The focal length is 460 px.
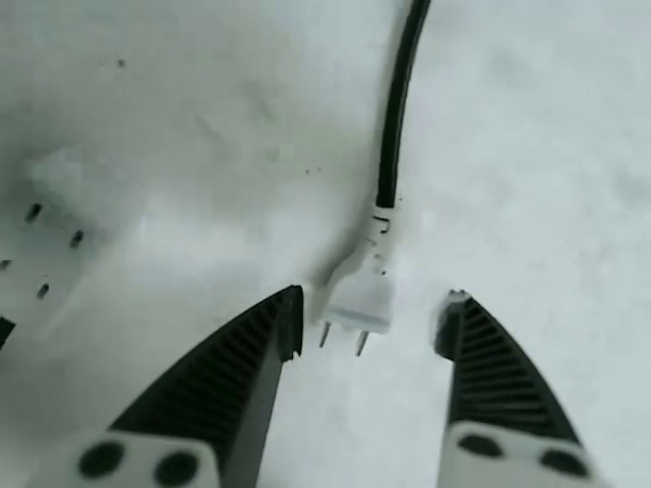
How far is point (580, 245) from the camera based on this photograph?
0.465ft

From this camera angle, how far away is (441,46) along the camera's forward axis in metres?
0.117

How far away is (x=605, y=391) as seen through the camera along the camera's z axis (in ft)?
0.557

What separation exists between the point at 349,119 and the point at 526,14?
50 millimetres

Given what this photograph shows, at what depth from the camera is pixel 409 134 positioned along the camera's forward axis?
0.417 feet

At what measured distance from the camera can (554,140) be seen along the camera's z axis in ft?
0.417

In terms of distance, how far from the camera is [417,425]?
0.591ft

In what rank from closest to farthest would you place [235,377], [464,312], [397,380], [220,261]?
[235,377]
[464,312]
[220,261]
[397,380]

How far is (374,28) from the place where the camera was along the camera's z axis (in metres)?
0.115

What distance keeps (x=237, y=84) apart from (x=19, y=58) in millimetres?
57

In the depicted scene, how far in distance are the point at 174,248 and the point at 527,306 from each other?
11.6cm

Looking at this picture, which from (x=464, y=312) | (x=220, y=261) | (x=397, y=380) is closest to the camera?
(x=464, y=312)

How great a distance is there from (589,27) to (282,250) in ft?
0.335

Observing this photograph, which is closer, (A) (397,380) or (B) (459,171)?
(B) (459,171)

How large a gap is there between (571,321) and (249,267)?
109 millimetres

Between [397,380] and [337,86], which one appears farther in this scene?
[397,380]

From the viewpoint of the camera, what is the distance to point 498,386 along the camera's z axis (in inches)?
3.63

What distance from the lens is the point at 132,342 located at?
0.163 m

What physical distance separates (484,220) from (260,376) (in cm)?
8.1

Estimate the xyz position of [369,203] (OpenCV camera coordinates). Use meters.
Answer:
(0.011, -0.012, 0.137)

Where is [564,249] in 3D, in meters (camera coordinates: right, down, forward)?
(0.071, 0.002, 0.143)

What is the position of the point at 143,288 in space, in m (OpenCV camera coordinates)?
(-0.063, 0.014, 0.152)

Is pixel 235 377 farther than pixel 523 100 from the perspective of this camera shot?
No
